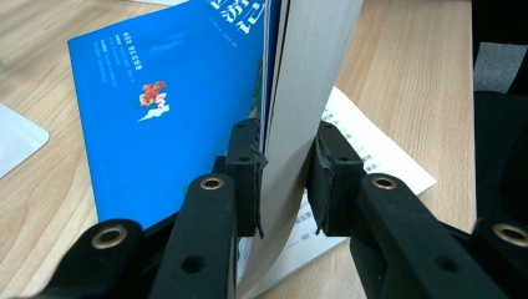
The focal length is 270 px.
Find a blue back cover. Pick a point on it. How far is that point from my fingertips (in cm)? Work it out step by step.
Where the fingertips would meet: pixel (288, 154), depth ≈ 11.2 cm
Blue back cover: pixel (166, 65), depth ≈ 19.6 cm
Forward = object depth - fingertip depth = 19.6 - 11.2 = 8.4 cm
Right of the fingertips ≈ -8.1 cm
Down from the fingertips ≈ -6.3 cm
Distance = sqrt(forward^2 + right^2 + down^2) = sqrt(8.4^2 + (-8.1)^2 + (-6.3)^2) = 13.3 cm
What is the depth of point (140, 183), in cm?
14.3
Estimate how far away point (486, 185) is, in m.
0.245
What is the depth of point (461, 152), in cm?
18.2
